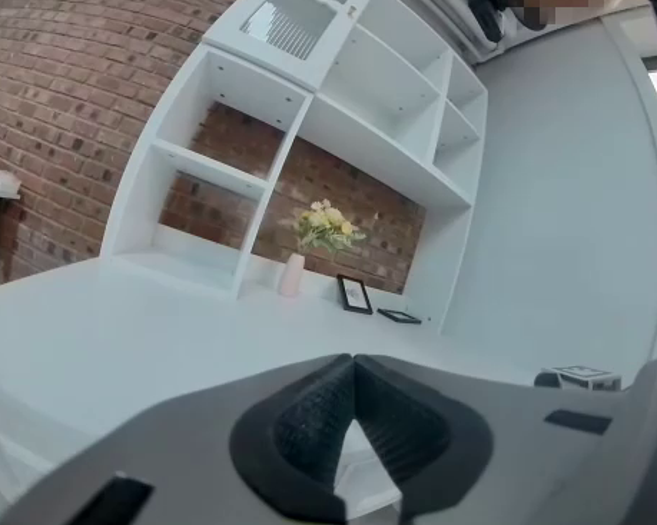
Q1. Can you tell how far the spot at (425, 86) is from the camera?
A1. 0.557 m from the camera.

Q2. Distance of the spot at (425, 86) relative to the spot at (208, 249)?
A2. Straight line: 0.883 m.

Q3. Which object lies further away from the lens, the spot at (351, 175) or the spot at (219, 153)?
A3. The spot at (351, 175), I'd say.

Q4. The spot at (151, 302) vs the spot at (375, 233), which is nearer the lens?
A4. The spot at (151, 302) is nearer the lens.

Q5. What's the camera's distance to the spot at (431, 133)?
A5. Close to 0.580 m.

